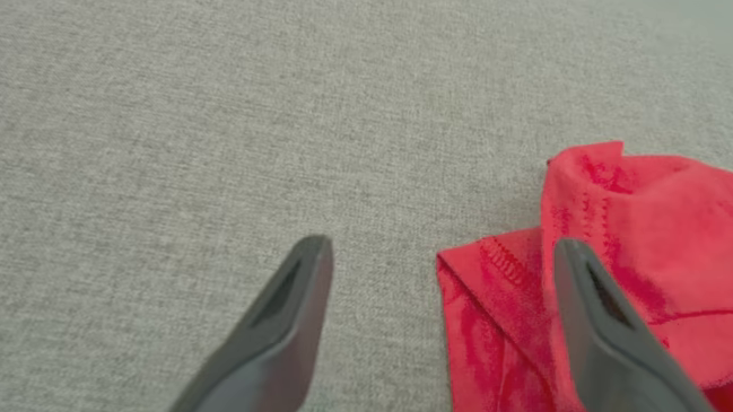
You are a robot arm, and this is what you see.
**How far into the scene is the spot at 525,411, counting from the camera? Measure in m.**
0.132 meters

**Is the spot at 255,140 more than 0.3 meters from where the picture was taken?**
no

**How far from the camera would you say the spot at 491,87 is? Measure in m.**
0.232 meters

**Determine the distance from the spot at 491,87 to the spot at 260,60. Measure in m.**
0.096 meters

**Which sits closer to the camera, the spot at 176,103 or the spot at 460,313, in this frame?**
the spot at 460,313

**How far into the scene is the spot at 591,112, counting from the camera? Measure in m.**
0.231 meters

